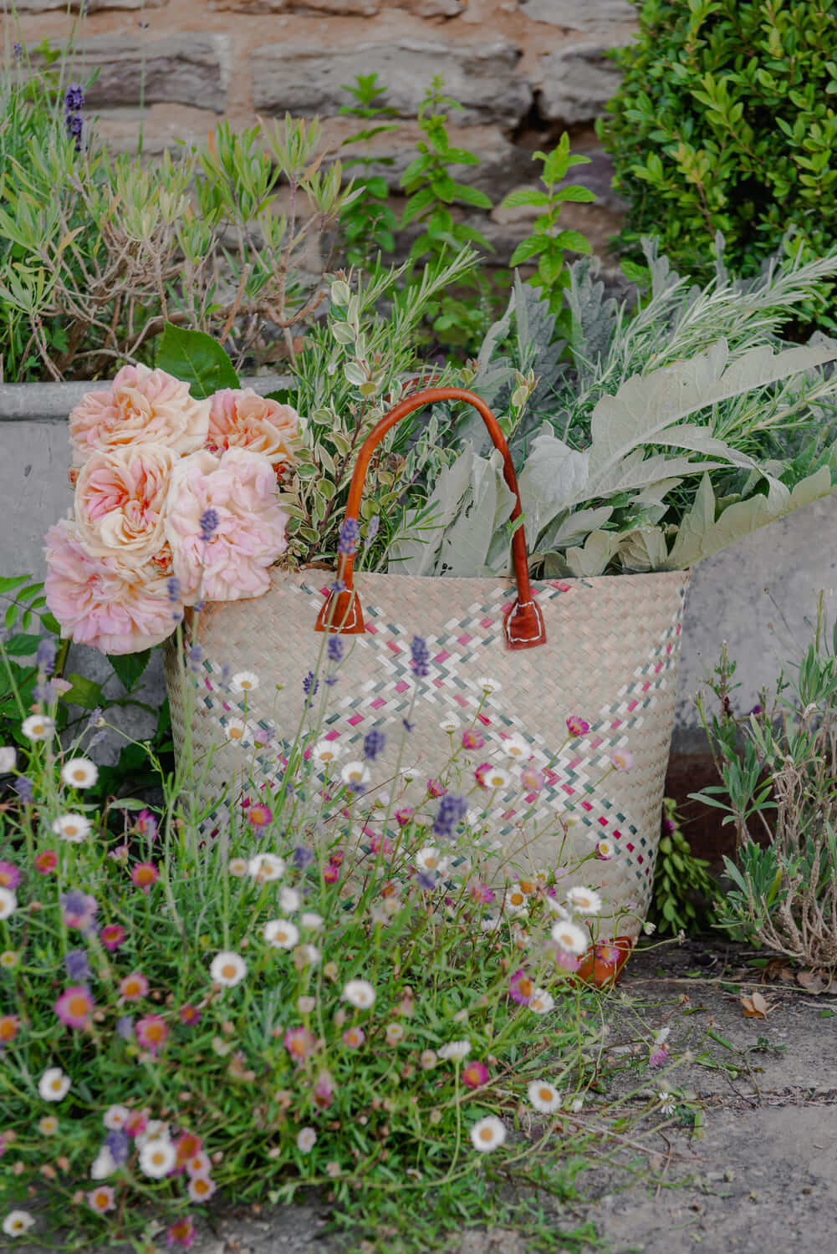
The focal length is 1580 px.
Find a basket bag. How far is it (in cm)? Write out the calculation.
Position in the image: (467, 659)
Opposite edges: (191, 624), (668, 744)
Size in pixels = sqrt((668 - 191)**2 + (744 - 624)**2) = 492 px
Real size ~ 42.5 cm
Distance from the camera = focal length * real size / size in pixels = 1580 * 42.5 / 492 = 136.5 cm
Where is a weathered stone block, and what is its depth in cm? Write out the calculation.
Position in the image: (395, 70)
Opposite edges: (250, 70), (528, 85)
Size in pixels = sqrt((528 - 250)**2 + (85 - 70)**2) = 278 px
Real size ~ 37.9 cm
Distance from the camera = focal length * real size / size in pixels = 1580 * 37.9 / 278 = 215.4 cm
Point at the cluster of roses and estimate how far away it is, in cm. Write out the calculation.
Position in the image: (165, 508)
Opposite edges: (83, 644), (236, 390)
Size in pixels = sqrt((236 - 83)**2 + (644 - 390)**2) = 297 px
Real size ~ 25.1 cm
Distance from the camera = focal length * real size / size in pixels = 1580 * 25.1 / 297 = 133.5 cm
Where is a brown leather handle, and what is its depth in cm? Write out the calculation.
Position in the image: (346, 598)
Opposite edges: (409, 398), (510, 646)
Size in pixels = sqrt((510 - 409)**2 + (646 - 398)**2) = 268 px
Real size ~ 22.4 cm
Distance from the camera = focal length * real size / size in pixels = 1580 * 22.4 / 268 = 132.1 cm
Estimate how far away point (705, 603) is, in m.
1.601
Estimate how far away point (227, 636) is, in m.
1.376
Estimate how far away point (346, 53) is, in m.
2.137
